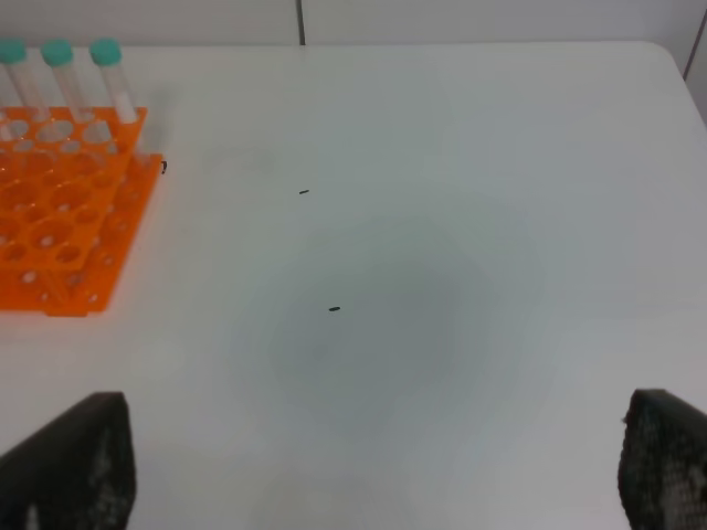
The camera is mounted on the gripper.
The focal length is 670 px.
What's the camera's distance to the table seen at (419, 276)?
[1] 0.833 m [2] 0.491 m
[2]
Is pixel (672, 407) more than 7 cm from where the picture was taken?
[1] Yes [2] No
[1]
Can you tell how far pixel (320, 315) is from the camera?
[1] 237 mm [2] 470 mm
[2]
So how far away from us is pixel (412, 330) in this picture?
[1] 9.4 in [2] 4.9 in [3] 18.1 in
[3]
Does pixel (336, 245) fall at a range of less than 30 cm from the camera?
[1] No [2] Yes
[1]
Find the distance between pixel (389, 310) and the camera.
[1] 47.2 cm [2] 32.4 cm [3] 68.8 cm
[1]
